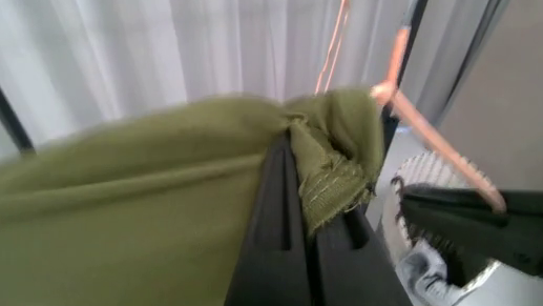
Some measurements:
- If I'm looking through this camera, how far away is the spot at pixel (447, 128)?
- 1.82 metres
- How far off is the spot at pixel (439, 96) from whoever took this picture?
- 1.90 metres
- Which one is less deep in the scene, the spot at pixel (77, 49) or the spot at pixel (505, 45)?
- the spot at pixel (77, 49)
- What distance is the spot at pixel (508, 283) from the camera at?
- 1.25 metres
